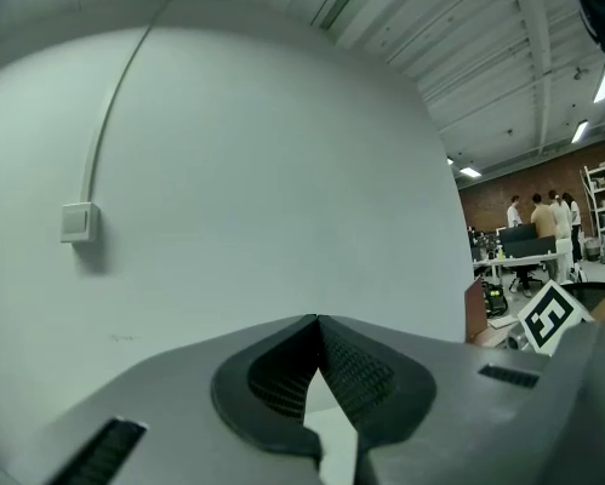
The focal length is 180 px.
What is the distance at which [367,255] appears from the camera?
0.612 meters

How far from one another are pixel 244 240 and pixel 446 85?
87.82 inches

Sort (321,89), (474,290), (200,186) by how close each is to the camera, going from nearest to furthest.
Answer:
(200,186) → (321,89) → (474,290)

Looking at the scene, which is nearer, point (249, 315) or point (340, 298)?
point (249, 315)

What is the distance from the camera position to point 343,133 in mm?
648

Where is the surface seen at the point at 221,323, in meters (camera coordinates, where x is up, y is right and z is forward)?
(-0.189, -0.190, 0.400)

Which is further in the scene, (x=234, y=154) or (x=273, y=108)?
(x=273, y=108)

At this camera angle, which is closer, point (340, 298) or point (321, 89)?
point (340, 298)

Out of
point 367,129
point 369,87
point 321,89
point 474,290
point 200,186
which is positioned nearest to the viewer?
point 200,186

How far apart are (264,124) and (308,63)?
0.502 m

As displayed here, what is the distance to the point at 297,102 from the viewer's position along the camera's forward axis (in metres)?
0.573

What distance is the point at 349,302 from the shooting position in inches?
21.82

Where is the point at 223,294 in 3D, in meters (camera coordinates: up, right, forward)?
(-0.122, -0.185, 0.412)

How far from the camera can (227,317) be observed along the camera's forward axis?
0.408 metres

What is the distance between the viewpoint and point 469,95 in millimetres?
1128

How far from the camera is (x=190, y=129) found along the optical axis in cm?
41.2

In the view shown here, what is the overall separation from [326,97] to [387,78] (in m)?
0.836

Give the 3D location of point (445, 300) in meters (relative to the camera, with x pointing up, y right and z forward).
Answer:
(-0.336, 0.780, 0.827)

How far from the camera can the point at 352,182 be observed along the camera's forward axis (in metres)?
0.625

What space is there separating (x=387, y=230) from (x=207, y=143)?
26.74 inches

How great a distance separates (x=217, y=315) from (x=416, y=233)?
2.761 ft

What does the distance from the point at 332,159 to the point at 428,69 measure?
1562 mm

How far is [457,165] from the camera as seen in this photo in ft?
9.370
